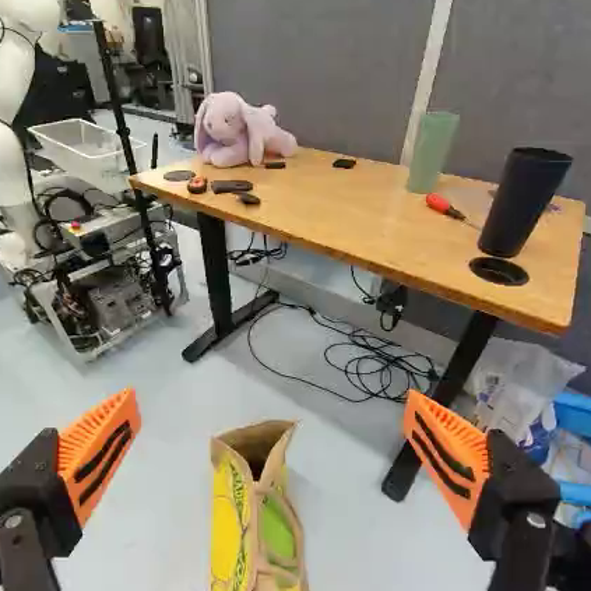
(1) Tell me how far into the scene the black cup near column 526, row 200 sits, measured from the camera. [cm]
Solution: About 53.4 centimetres from the camera.
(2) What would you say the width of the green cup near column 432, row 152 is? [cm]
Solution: That'd be about 8.2 centimetres.
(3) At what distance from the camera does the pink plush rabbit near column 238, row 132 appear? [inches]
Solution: That's 37.4 inches.
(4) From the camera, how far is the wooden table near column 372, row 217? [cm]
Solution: Looks like 73.0 centimetres.
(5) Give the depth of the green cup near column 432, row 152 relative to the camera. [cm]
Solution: The camera is 78.4 centimetres from the green cup near column 432, row 152.
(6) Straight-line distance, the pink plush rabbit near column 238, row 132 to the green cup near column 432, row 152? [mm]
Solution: They're about 522 millimetres apart.
